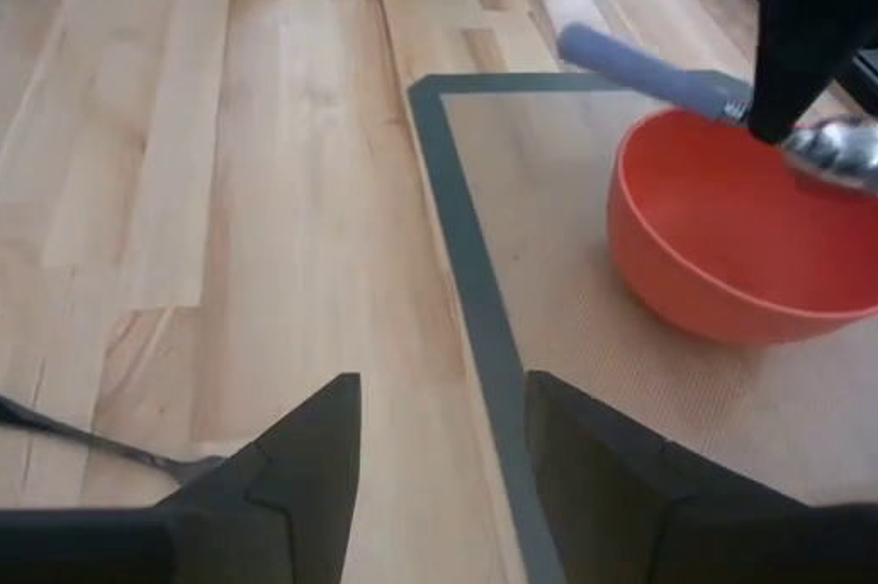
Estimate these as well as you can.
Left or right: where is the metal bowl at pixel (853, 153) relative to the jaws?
Right.
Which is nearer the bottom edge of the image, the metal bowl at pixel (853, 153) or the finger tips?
The finger tips.
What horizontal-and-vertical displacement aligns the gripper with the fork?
Left by 7.4 in / down by 3.4 in.
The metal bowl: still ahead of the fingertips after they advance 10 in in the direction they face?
No.
